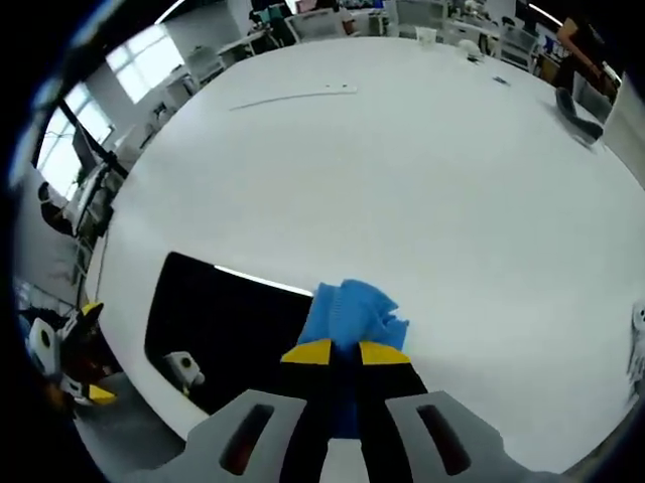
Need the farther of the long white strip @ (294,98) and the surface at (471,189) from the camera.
The long white strip @ (294,98).

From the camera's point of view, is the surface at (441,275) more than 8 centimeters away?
Yep.

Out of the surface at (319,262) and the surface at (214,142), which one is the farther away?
The surface at (214,142).

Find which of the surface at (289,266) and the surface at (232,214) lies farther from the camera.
The surface at (232,214).

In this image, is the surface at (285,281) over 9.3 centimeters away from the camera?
Yep.

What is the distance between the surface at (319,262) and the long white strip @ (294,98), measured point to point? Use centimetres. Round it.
33 centimeters.

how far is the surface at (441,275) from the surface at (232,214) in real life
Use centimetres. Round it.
23 centimeters.

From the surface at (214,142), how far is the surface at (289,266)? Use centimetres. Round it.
31 centimeters.

